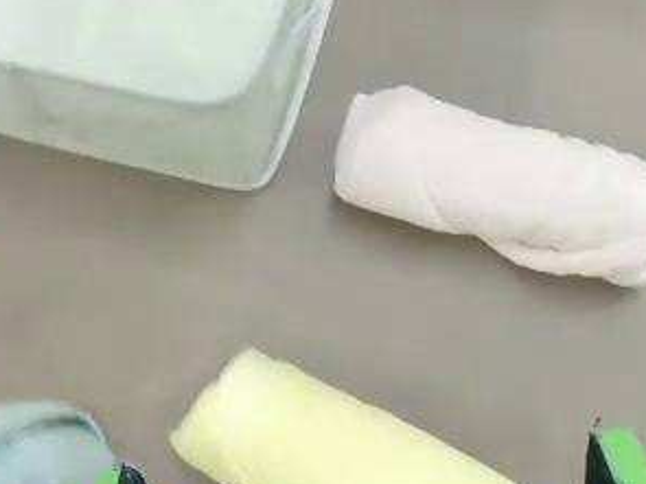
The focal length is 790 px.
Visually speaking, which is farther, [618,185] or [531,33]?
[531,33]

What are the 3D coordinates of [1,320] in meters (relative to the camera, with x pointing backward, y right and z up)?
(-0.517, -0.222, -0.055)

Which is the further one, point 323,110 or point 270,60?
point 323,110

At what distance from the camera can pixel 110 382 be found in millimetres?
507

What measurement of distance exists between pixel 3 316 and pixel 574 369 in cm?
39.1

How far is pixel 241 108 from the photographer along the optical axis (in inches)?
16.72

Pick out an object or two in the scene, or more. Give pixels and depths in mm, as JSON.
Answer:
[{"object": "yellow roll", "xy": [353, 480], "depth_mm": 429}]

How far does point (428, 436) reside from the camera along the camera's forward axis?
455 mm

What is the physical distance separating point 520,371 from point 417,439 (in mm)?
101

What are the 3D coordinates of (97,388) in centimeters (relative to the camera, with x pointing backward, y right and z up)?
(-50.6, -14.9, -9.8)

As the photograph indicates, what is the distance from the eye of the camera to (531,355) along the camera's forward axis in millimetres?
512

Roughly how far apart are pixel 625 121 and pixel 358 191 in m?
0.218

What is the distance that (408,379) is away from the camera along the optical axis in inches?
20.01

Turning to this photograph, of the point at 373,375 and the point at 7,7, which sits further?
the point at 7,7

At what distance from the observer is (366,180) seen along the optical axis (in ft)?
1.575

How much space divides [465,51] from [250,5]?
0.162 metres

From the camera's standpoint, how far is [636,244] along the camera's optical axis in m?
0.460

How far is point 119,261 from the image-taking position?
526 millimetres
